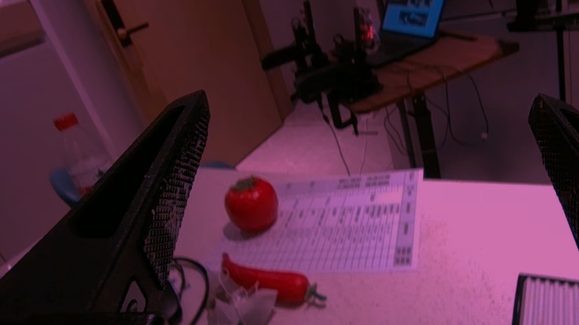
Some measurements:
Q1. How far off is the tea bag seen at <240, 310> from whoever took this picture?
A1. About 47.1 cm.

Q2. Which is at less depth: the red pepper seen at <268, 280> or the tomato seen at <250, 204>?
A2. The red pepper.

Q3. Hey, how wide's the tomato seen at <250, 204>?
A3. About 7.2 cm.

